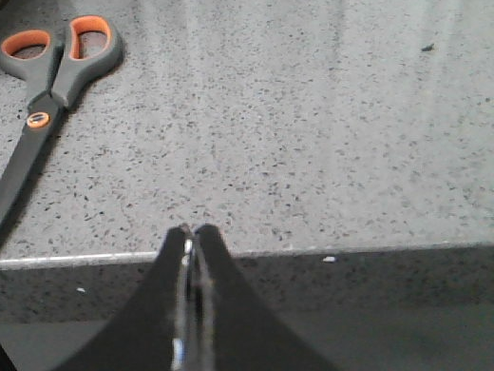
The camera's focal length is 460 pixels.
Relative to the gripper, how far over to the left or right is the scissors at (39, 109)? Answer in a sentence. The sideways correction needed to align the end effector with the scissors at (39, 109) is 0.078 m to the left.
At what distance from the camera does the scissors at (39, 109) appear? Answer in a sentence. Relative to the camera, the scissors at (39, 109) sits at a depth of 0.238 m.
